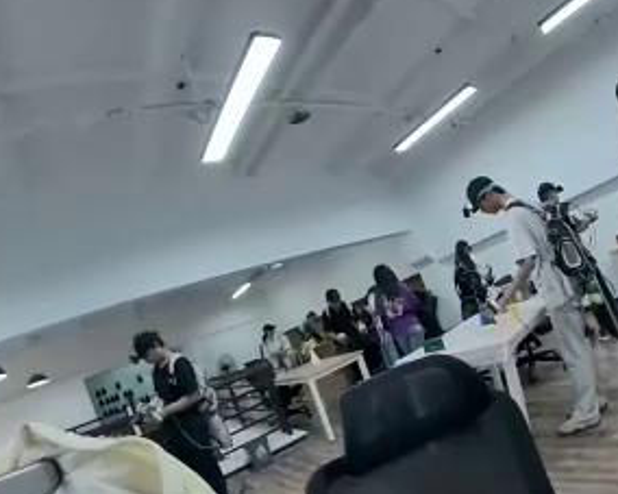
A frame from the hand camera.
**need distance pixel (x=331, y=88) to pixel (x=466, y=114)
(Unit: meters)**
2.51 m

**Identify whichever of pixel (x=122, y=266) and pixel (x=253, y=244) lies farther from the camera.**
pixel (x=253, y=244)

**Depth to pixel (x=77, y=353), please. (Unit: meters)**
4.33 m

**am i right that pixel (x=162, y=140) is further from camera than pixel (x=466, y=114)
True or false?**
false

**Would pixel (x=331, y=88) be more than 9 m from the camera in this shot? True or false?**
false

